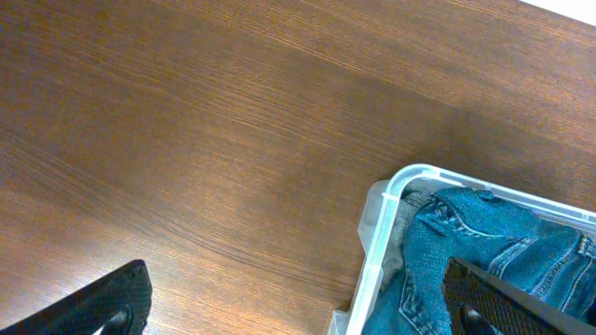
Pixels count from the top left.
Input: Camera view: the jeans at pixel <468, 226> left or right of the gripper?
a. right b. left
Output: a
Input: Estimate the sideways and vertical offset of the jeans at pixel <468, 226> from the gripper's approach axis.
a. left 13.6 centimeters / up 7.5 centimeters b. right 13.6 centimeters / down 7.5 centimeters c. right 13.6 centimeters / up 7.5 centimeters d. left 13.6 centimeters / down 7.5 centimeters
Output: b
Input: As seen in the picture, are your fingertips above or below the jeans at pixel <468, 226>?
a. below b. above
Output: a
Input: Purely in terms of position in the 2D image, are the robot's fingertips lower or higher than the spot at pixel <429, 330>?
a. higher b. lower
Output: a
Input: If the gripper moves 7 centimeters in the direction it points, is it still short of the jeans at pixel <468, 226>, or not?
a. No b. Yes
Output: b
